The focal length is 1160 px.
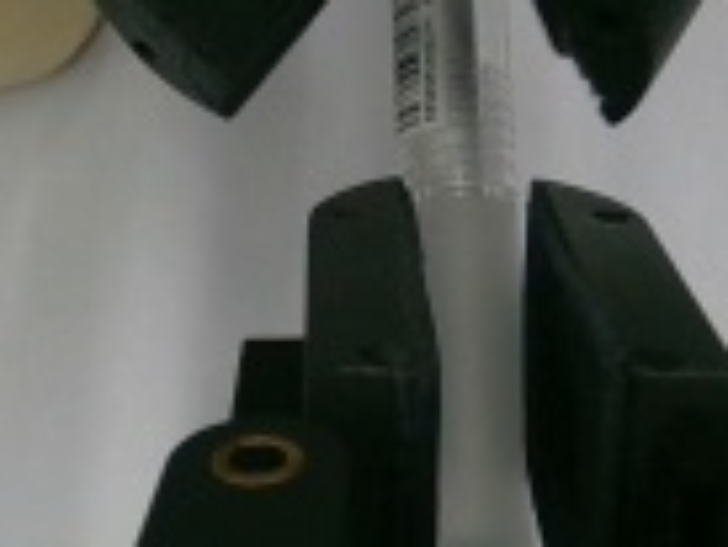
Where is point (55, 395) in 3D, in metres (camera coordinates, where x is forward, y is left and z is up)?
(0.230, 0.061, -0.024)

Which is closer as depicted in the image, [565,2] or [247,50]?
[565,2]

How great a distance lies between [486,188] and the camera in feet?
0.31

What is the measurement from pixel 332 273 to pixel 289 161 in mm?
138

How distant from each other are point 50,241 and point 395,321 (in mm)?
172

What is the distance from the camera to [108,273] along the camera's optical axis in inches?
9.08

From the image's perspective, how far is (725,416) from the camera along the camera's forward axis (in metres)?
0.07

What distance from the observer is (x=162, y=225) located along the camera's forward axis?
228 millimetres

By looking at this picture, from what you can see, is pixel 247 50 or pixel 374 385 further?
pixel 247 50

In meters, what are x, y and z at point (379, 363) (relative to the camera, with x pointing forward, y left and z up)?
(0.076, -0.001, -0.006)

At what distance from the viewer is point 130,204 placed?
232mm

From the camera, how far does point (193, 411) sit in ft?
0.71

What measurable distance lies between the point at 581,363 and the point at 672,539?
13mm

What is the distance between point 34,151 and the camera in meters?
0.24

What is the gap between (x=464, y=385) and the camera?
0.09 m

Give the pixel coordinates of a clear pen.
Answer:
(449,103)

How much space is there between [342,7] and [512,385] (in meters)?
0.14
